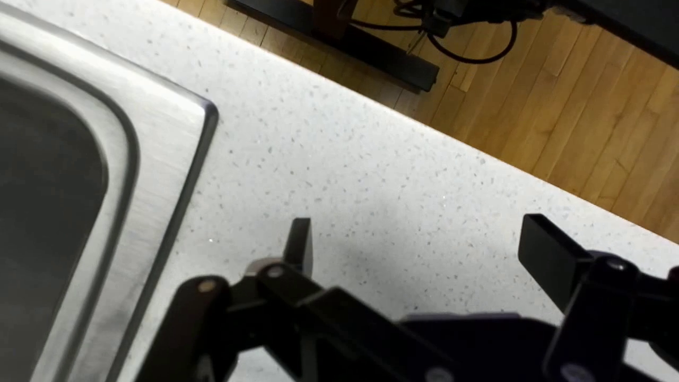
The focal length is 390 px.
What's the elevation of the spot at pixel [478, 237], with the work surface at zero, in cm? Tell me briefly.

The spot at pixel [478, 237] is 0.0 centimetres above the work surface.

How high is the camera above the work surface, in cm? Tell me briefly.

The lens's height over the work surface is 25.0 centimetres.

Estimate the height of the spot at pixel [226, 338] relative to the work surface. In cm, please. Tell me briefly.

Measured up from the work surface, the spot at pixel [226, 338] is at 14.9 centimetres.

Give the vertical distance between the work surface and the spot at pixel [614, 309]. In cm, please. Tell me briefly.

The spot at pixel [614, 309] is 17.4 centimetres above the work surface.

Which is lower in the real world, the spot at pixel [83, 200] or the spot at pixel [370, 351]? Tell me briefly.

The one that's lower is the spot at pixel [83, 200].

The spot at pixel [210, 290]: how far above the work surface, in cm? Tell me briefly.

Relative to the work surface, the height of the spot at pixel [210, 290] is 14.8 centimetres.

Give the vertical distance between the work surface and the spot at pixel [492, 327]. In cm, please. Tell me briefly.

The spot at pixel [492, 327] is 17.0 centimetres above the work surface.

